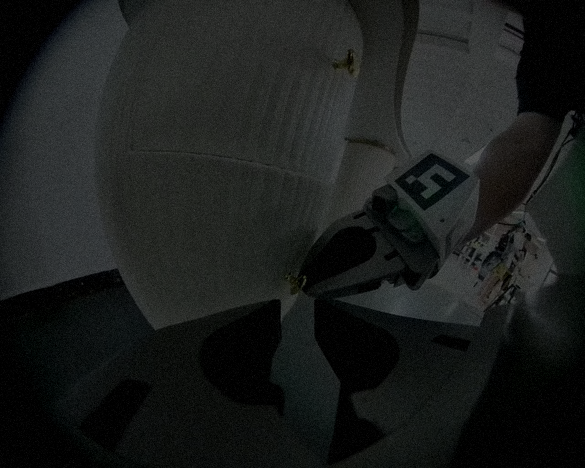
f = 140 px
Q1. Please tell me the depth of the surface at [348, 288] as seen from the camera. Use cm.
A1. 11.9

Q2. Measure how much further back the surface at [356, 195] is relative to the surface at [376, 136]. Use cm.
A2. 18.1

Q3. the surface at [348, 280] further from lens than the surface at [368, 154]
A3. No.

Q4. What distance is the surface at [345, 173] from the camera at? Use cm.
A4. 66.6

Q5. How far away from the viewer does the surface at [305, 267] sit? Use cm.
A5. 14.8

